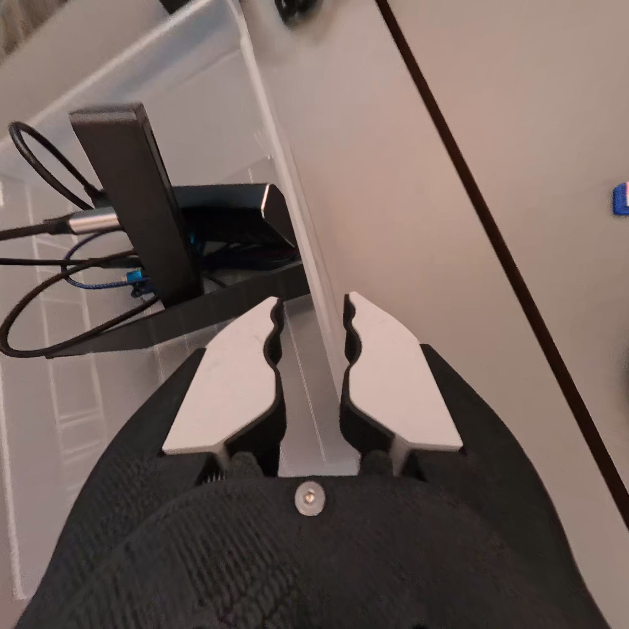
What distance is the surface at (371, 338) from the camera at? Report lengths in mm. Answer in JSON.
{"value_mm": 98}
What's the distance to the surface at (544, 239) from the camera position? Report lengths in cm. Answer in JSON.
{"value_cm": 19.9}
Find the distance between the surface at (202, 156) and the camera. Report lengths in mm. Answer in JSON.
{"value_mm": 257}
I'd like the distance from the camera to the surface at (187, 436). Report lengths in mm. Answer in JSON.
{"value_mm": 65}
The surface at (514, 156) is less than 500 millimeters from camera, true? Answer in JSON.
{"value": true}
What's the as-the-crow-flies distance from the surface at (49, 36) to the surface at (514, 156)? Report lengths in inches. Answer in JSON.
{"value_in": 22.0}
